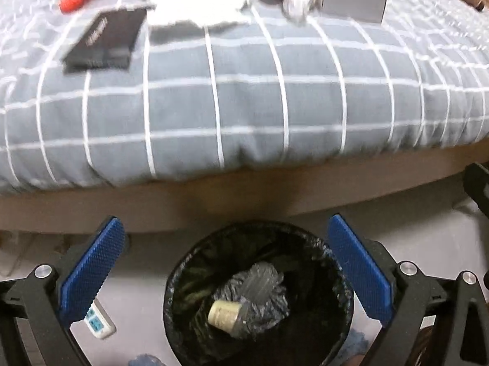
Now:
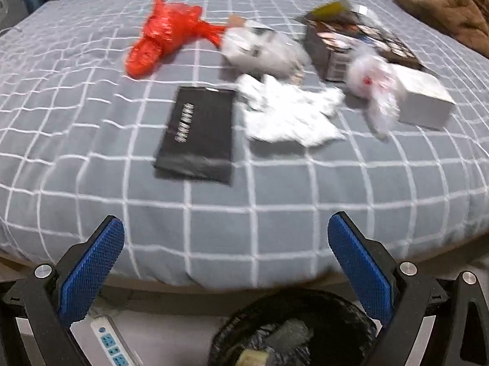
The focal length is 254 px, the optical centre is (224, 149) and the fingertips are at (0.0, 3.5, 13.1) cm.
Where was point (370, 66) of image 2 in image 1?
out of view
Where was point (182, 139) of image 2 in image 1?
[92, 41]
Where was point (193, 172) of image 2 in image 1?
[93, 60]
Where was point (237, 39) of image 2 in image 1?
out of view
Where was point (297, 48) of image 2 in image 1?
out of view
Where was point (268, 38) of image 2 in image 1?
out of view
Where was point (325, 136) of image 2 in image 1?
[228, 20]
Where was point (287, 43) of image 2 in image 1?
out of view
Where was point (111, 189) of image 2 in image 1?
[29, 93]
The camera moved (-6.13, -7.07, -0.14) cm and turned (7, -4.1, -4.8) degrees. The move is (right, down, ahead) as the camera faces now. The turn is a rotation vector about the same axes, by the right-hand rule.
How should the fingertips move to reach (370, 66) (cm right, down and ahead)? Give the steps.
In image 1: out of view, so can't triangulate
Estimated depth ~ 21.2 cm
Right of the camera ~ 14.4 cm
Down from the camera ~ -8.2 cm
Offset = (right, down, depth) - fingertips = (14.4, -8.2, 21.2) - (0.0, 3.5, 13.1) = (14.4, -11.7, 8.1) cm
Would the fingertips close on that exact spot? no
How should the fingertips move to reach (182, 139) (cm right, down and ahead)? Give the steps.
In image 1: (92, 41)
Lens distortion: too large to triangulate
Estimated depth ~ 20.7 cm
Right of the camera = (x - centre x) * depth / focal length = (182 - 224) * 20.7 / 254 = -3.4 cm
Down from the camera = (y - centre y) * depth / focal length = (139 - 149) * 20.7 / 254 = -0.8 cm
Offset = (right, down, depth) - fingertips = (-3.4, -0.8, 20.7) - (0.0, 3.5, 13.1) = (-3.4, -4.3, 7.6) cm
Would the fingertips close on that exact spot? no
